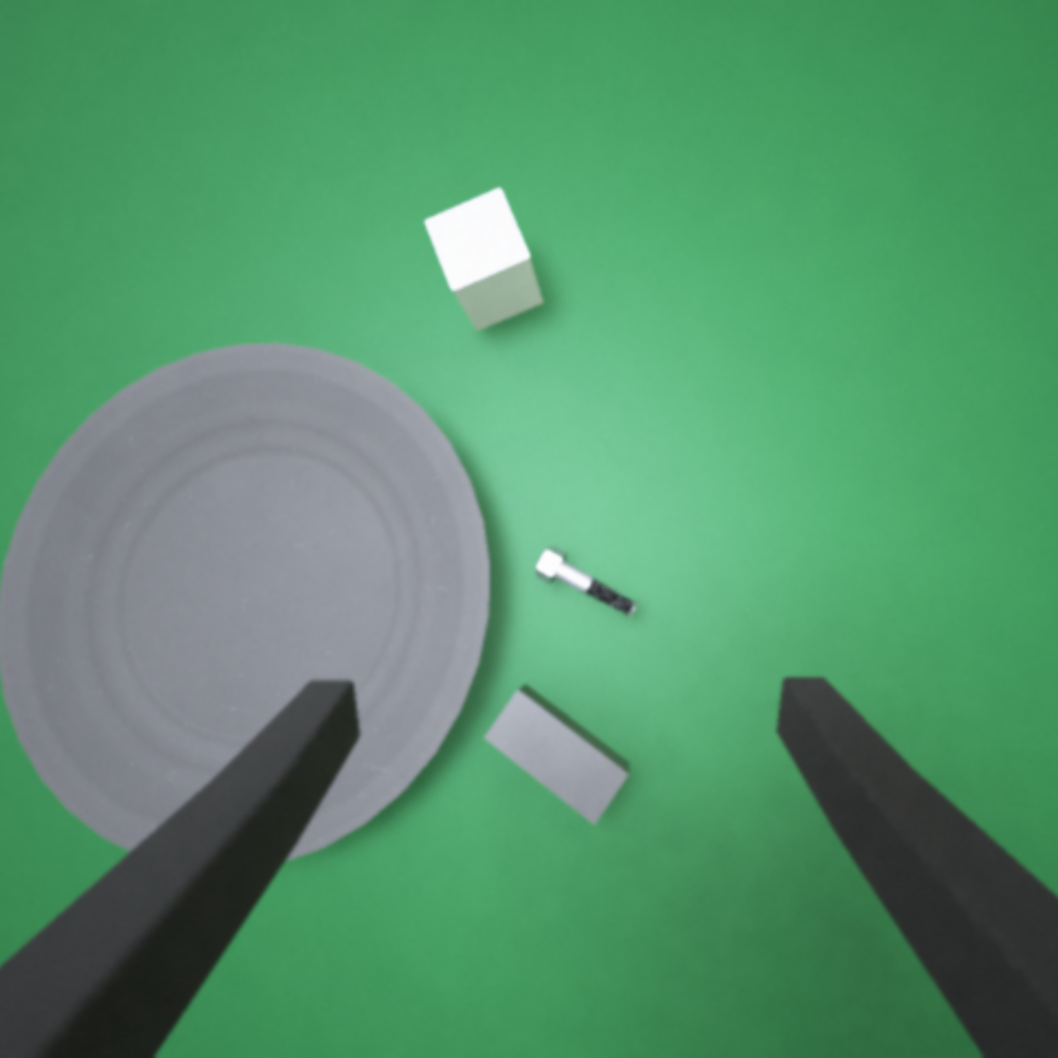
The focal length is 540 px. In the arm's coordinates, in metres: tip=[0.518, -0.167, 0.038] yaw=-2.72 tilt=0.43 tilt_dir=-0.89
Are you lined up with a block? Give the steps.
Block: pixel (558, 752)
Where the gripper would land: (601, 656)
Gap right in the image ≈ -0.014 m
Gap up in the image ≈ -0.032 m
Image right, in the arm's axes = (cos(yaw), sin(yaw)) = (cos(-2.72), sin(-2.72)) = (-0.912, -0.409)
Image up, in the arm's axes = (-sin(yaw), cos(yaw)) = (0.409, -0.912)
Move = gap right × image right + gap up × image up = -0.014 × (-0.912, -0.409) + (-0.032) × (0.409, -0.912) = (0.000, 0.035) m
Target = tip + move = (0.518, -0.167) + (0.000, 0.035) = (0.518, -0.132) m
Distance to move = √(0.000² + 0.035²) = 0.035 m
Lined up (within 0.02 m)? 0.035 ≥ 0.02, so no
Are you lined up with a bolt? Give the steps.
Bolt: pixel (578, 580)
Where the gripper would land: (601, 656)
Gap right in the image ≈ -0.008 m
Gap up in the image ≈ 0.030 m
Image right, in the arm's axes = (cos(yaw), sin(yaw)) = (cos(-2.72), sin(-2.72)) = (-0.912, -0.409)
Image up, in the arm's axes = (-sin(yaw), cos(yaw)) = (0.409, -0.912)
Move = gap right × image right + gap up × image up = -0.008 × (-0.912, -0.409) + 0.030 × (0.409, -0.912) = (0.020, -0.024) m
Target = tip + move = (0.518, -0.167) + (0.020, -0.024) = (0.538, -0.191) m
Distance to move = √(0.020² + (-0.024)²) = 0.031 m
Lined up (within 0.02 m)? 0.031 ≥ 0.02, so no
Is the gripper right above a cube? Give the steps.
Cube: pixel (486, 261)
Where the gripper would land: (601, 656)
Gap right in the image ≈ -0.041 m
Gap up in the image ≈ 0.150 m
Image right, in the arm's axes = (cos(yaw), sin(yaw)) = (cos(-2.72), sin(-2.72)) = (-0.912, -0.409)
Image up, in the arm's axes = (-sin(yaw), cos(yaw)) = (0.409, -0.912)
Move = gap right × image right + gap up × image up = -0.041 × (-0.912, -0.409) + 0.150 × (0.409, -0.912) = (0.099, -0.120) m
Target = tip + move = (0.518, -0.167) + (0.099, -0.120) = (0.617, -0.287) m
Distance to move = √(0.099² + (-0.120)²) = 0.156 m
Lined up (within 0.02 m)? 0.156 ≥ 0.02, so no
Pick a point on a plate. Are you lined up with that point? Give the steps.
Plate: pixel (241, 585)
Where the gripper would land: (601, 656)
Gap right in the image ≈ -0.150 m
Gap up in the image ≈ 0.029 m
Image right, in the arm's axes = (cos(yaw), sin(yaw)) = (cos(-2.72), sin(-2.72)) = (-0.912, -0.409)
Image up, in the arm's axes = (-sin(yaw), cos(yaw)) = (0.409, -0.912)
Move = gap right × image right + gap up × image up = -0.150 × (-0.912, -0.409) + 0.029 × (0.409, -0.912) = (0.149, 0.035) m
Target = tip + move = (0.518, -0.167) + (0.149, 0.035) = (0.667, -0.132) m
Distance to move = √(0.149² + 0.035²) = 0.153 m
Lined up (within 0.02 m)? 0.153 ≥ 0.02, so no
